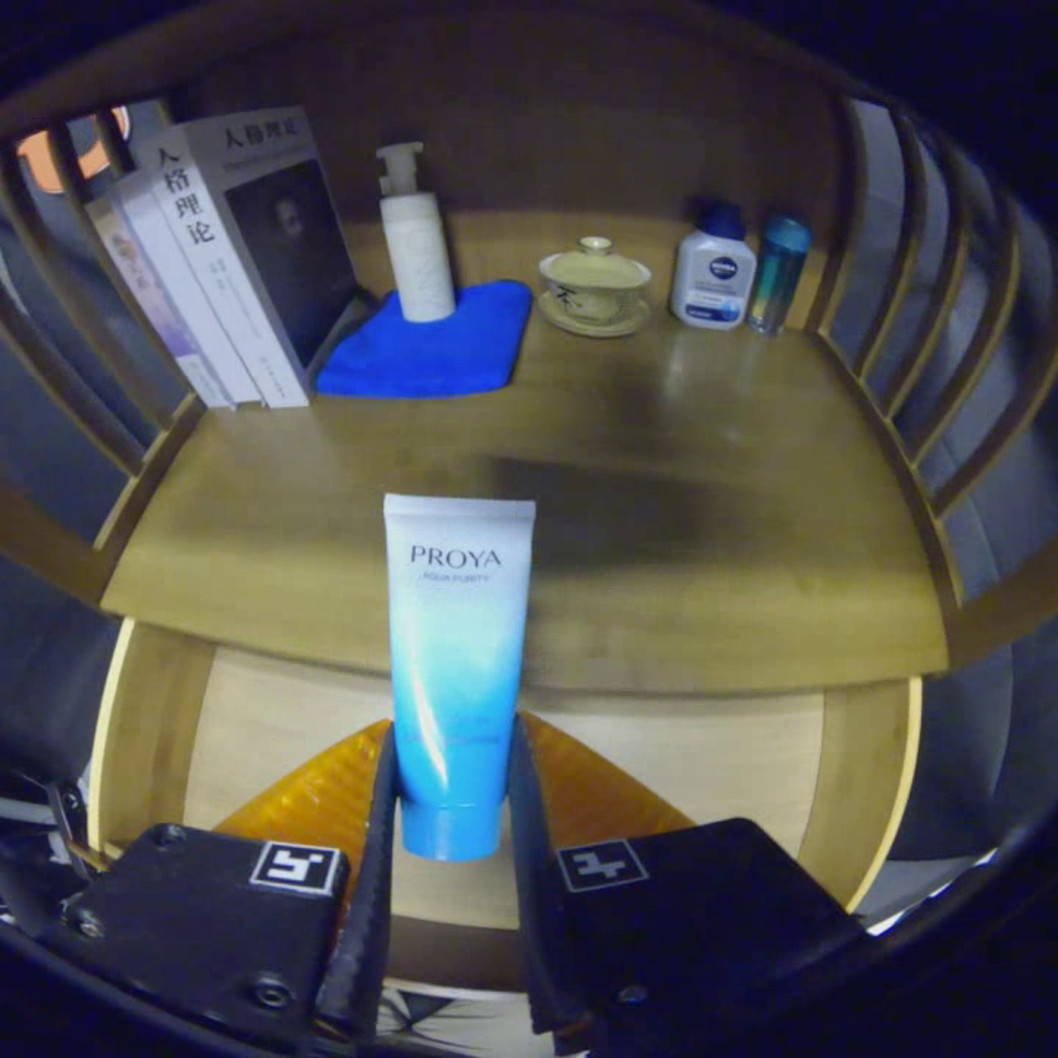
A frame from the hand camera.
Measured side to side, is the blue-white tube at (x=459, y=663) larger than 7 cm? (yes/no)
No.
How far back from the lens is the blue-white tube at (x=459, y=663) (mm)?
The camera is 116 mm from the blue-white tube at (x=459, y=663).
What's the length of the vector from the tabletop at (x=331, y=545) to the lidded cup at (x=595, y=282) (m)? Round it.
0.26 m
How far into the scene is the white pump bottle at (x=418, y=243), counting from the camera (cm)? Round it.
Around 27 cm.
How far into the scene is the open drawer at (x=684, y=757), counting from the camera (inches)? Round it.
About 10 in.
